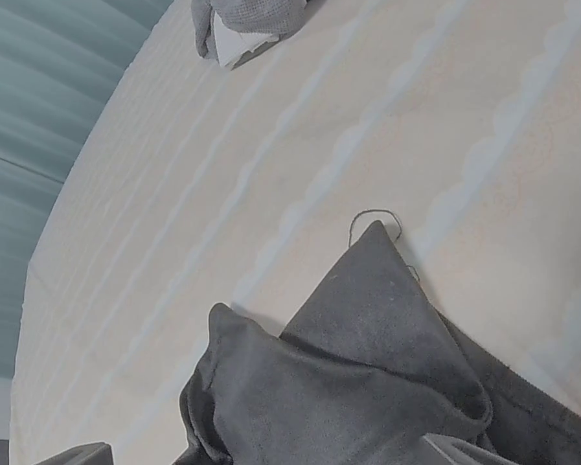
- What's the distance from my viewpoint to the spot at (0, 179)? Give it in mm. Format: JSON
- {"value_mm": 1211}
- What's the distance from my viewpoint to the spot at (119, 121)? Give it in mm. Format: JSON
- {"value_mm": 746}
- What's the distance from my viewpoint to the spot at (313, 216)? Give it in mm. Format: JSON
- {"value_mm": 210}
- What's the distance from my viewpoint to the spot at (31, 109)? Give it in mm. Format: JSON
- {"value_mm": 1152}
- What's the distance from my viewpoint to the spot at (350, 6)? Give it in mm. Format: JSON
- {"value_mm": 271}
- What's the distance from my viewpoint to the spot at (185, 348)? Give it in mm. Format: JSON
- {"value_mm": 246}
